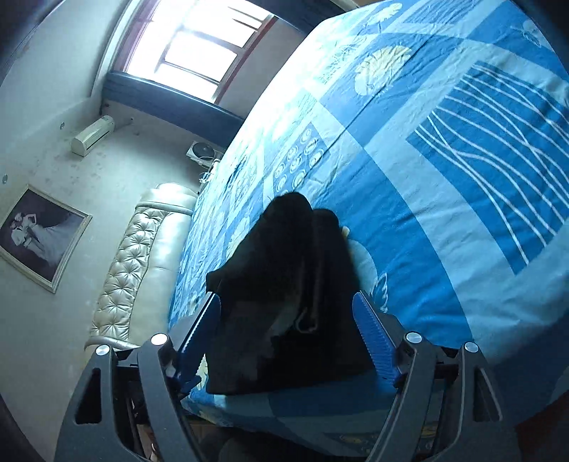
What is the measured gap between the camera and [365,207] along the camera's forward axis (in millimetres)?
192

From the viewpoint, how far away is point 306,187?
303 millimetres

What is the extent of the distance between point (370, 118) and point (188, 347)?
0.278 meters

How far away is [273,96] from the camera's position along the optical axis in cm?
84.8

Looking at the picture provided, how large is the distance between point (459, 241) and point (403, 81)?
208 mm

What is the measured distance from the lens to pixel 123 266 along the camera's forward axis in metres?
1.263

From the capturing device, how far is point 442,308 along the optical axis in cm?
10.4

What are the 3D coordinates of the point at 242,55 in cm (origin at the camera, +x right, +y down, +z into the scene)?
(-59.3, -239.6, 206.0)

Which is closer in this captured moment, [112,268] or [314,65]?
[314,65]

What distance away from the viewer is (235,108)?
2597mm

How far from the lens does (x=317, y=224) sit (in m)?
0.213

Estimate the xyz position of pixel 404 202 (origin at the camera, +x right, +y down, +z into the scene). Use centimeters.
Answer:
(9.4, -2.9, 15.6)

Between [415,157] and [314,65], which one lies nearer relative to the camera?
[415,157]

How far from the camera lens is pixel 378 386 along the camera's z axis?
11.9 cm

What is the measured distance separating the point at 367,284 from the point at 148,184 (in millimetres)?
2570

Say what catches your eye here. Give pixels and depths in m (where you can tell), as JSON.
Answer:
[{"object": "pants", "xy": [285, 284]}, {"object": "padded headboard", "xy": [143, 256], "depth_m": 1.376}, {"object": "window", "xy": [200, 46]}]

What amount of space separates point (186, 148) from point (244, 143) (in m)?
2.373

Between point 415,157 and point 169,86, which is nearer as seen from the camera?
point 415,157
